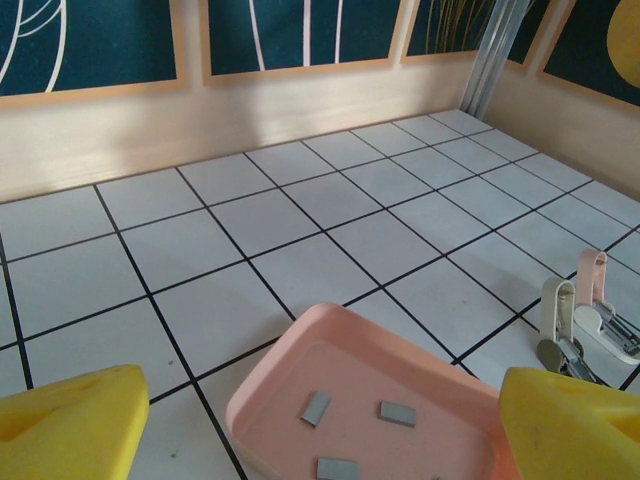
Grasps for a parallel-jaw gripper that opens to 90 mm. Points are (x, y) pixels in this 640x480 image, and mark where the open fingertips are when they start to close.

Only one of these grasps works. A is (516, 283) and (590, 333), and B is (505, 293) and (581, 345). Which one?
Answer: A

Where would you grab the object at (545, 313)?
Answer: [[532, 319], [577, 304]]

